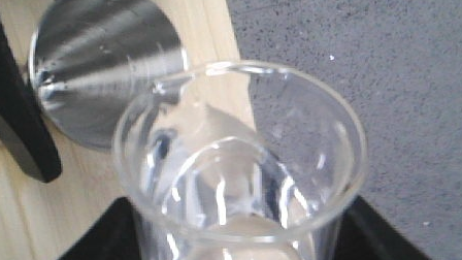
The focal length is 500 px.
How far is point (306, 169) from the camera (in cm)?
13.5
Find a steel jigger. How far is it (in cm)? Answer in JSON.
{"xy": [103, 41], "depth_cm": 14.7}
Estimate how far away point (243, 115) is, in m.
0.12
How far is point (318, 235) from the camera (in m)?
0.12
